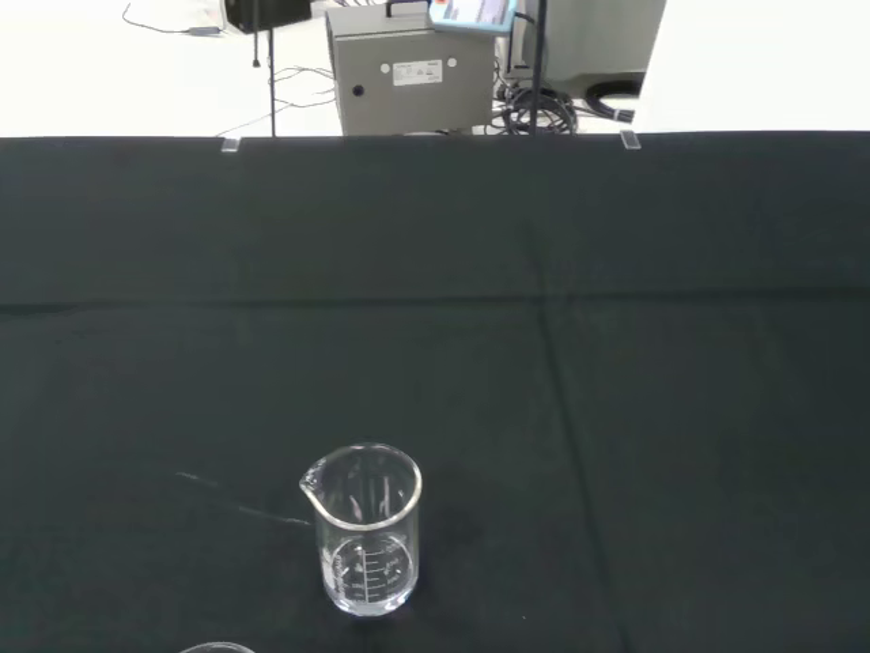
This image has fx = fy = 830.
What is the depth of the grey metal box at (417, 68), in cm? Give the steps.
True size ~ 38.4 cm
Edges: (335, 71), (492, 66)
Size in the image = sqrt((492 - 335)**2 + (71 - 66)**2) = 157 px
Depth = focal length * true size / size in the image = 830 * 38.4 / 157 = 203.0 cm
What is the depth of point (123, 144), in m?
1.03
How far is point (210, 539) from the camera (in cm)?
59.0
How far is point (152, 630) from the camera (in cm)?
53.7
